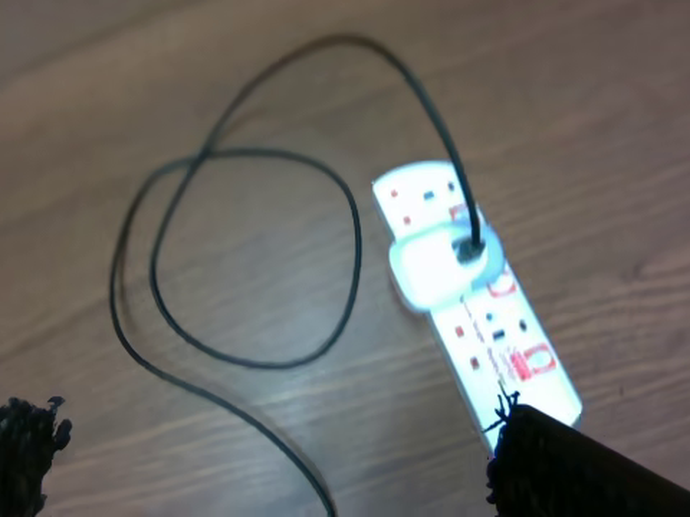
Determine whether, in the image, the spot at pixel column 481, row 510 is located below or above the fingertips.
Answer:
below
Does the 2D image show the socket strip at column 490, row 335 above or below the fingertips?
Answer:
above
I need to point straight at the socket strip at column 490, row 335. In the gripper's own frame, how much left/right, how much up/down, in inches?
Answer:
right 5.5 and down 4.1
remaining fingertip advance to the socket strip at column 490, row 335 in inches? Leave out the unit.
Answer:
7.4
